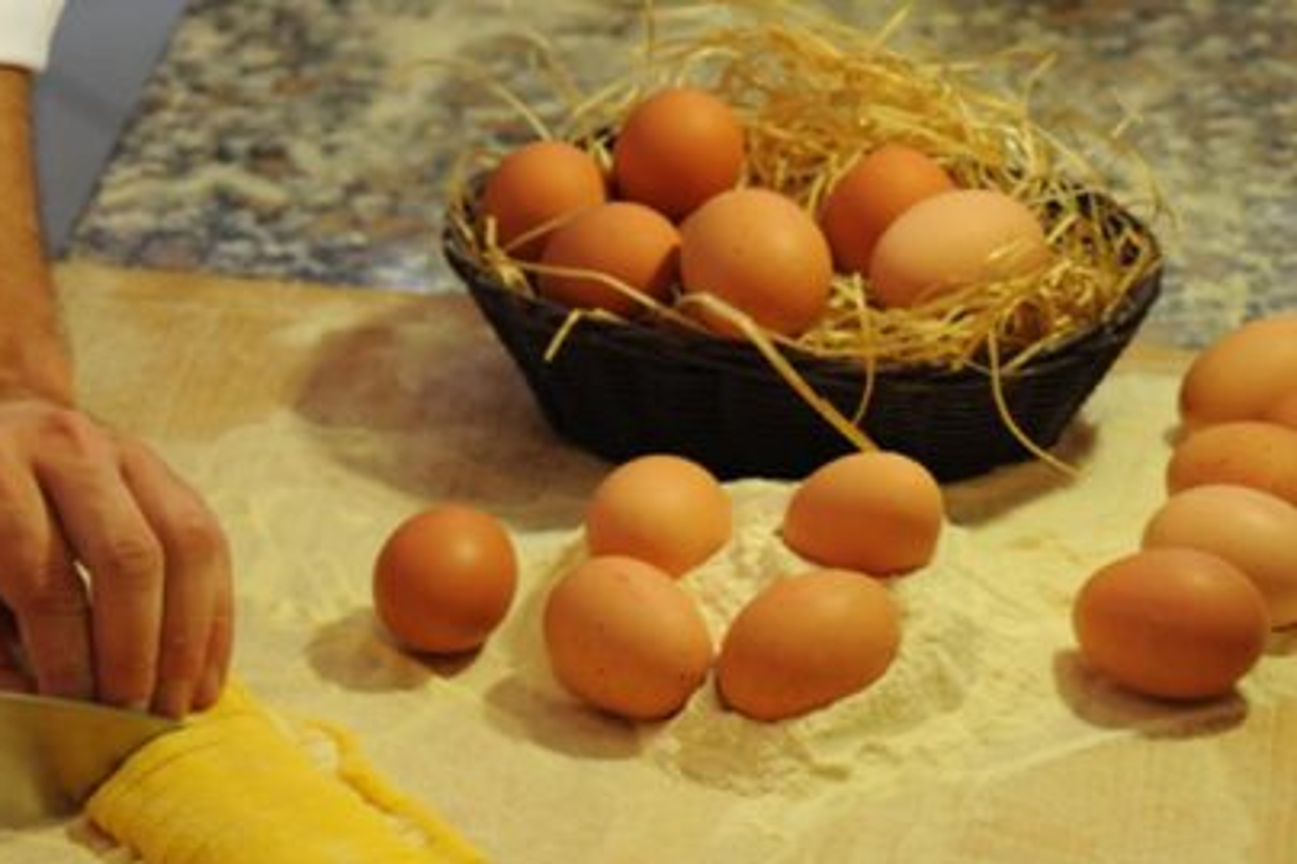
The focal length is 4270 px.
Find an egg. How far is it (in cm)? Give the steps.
Pixel: (807, 643)
Opposite edges: (720, 688), (894, 602)
Span in pixels = sqrt((894 - 720)^2 + (688 - 602)^2) = 194 px
True span: about 5.9 cm
Depth = focal length * true span / span in pixels = 4270 * 5.9 / 194 = 129.9 cm
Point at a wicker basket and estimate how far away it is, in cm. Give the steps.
Pixel: (765, 409)
Opposite edges: (521, 370), (1086, 396)
Span in pixels = sqrt((1086 - 521)^2 + (396 - 370)^2) = 566 px
True span: about 18.8 cm
Depth = focal length * true span / span in pixels = 4270 * 18.8 / 566 = 141.8 cm
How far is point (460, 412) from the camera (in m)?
1.50
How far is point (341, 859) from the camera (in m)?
1.23
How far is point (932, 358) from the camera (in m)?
1.39
